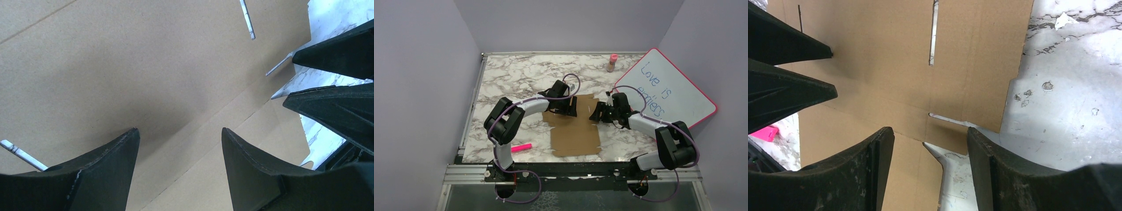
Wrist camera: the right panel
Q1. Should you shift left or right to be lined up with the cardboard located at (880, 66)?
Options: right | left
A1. left

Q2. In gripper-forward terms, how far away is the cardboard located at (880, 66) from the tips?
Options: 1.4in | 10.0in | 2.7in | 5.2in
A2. 2.7in

